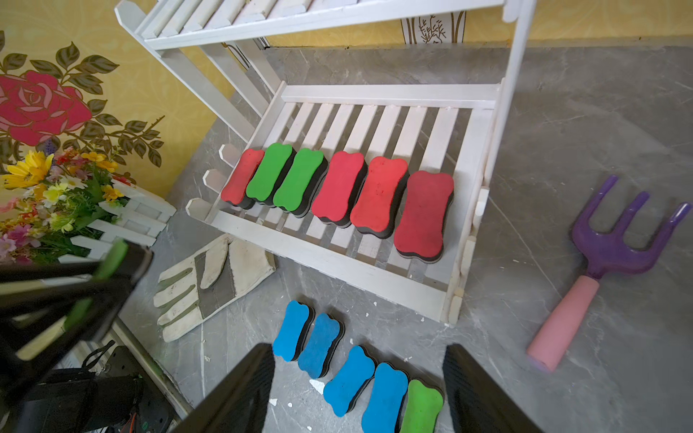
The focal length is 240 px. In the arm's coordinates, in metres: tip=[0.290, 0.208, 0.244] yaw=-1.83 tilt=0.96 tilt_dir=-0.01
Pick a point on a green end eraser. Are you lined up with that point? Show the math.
Green end eraser: at (278, 160)
Spot straight below the gripper: (420, 351)
Offset right in the image ≈ -0.127 m
Offset up in the image ≈ 0.185 m
Image right, in the arm's axes = (cos(yaw), sin(yaw)) = (cos(-1.83), sin(-1.83)) = (-0.256, -0.967)
Image up, in the arm's axes = (-sin(yaw), cos(yaw)) = (0.967, -0.256)
Move = offset right * image right + offset up * image up = -0.127 * (-0.256, -0.967) + 0.185 * (0.967, -0.256) = (0.211, 0.075) m
New position = tip + move = (0.290, 0.208) + (0.211, 0.075) = (0.501, 0.283) m
Length of the move = sqrt(0.211^2 + 0.075^2) = 0.224 m
Lined up (within 0.02 m)? 0.224 >= 0.02, so no
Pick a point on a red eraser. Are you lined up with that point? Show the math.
Red eraser: at (429, 188)
Spot straight below the gripper: (420, 351)
Offset right in the image ≈ 0.036 m
Offset up in the image ≈ 0.117 m
Image right, in the arm's axes = (cos(yaw), sin(yaw)) = (cos(-1.83), sin(-1.83)) = (-0.256, -0.967)
Image up, in the arm's axes = (-sin(yaw), cos(yaw)) = (0.967, -0.256)
Move = offset right * image right + offset up * image up = 0.036 * (-0.256, -0.967) + 0.117 * (0.967, -0.256) = (0.104, -0.065) m
New position = tip + move = (0.290, 0.208) + (0.104, -0.065) = (0.394, 0.143) m
Length of the move = sqrt(0.104^2 + (-0.065)^2) = 0.123 m
Lined up (within 0.02 m)? 0.123 >= 0.02, so no
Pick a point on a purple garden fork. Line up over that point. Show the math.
Purple garden fork: at (610, 256)
Spot straight below the gripper: (420, 351)
Offset right in the image ≈ 0.211 m
Offset up in the image ≈ 0.089 m
Image right, in the arm's axes = (cos(yaw), sin(yaw)) = (cos(-1.83), sin(-1.83)) = (-0.256, -0.967)
Image up, in the arm's axes = (-sin(yaw), cos(yaw)) = (0.967, -0.256)
Move = offset right * image right + offset up * image up = 0.211 * (-0.256, -0.967) + 0.089 * (0.967, -0.256) = (0.032, -0.227) m
New position = tip + move = (0.290, 0.208) + (0.032, -0.227) = (0.322, -0.019) m
Length of the move = sqrt(0.032^2 + (-0.227)^2) = 0.229 m
Lined up before moving (within 0.02 m)? 0.229 >= 0.02, so no
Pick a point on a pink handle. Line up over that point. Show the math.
Pink handle: at (549, 345)
Spot straight below the gripper: (420, 351)
Offset right in the image ≈ 0.129 m
Offset up in the image ≈ 0.007 m
Image right, in the arm's axes = (cos(yaw), sin(yaw)) = (cos(-1.83), sin(-1.83)) = (-0.256, -0.967)
Image up, in the arm's axes = (-sin(yaw), cos(yaw)) = (0.967, -0.256)
Move = offset right * image right + offset up * image up = 0.129 * (-0.256, -0.967) + 0.007 * (0.967, -0.256) = (-0.026, -0.127) m
New position = tip + move = (0.290, 0.208) + (-0.026, -0.127) = (0.264, 0.081) m
Length of the move = sqrt((-0.026)^2 + (-0.127)^2) = 0.130 m
Lined up before moving (within 0.02 m)? 0.130 >= 0.02, so no
